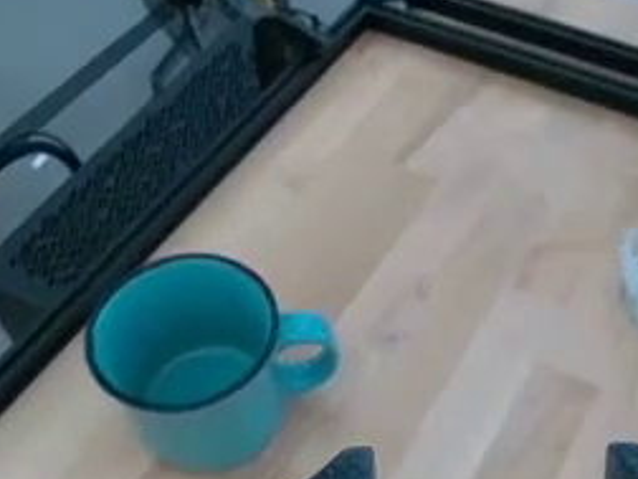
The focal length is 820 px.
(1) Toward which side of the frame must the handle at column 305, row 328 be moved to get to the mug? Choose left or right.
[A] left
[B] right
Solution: A
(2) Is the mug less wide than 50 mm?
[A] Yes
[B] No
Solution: B
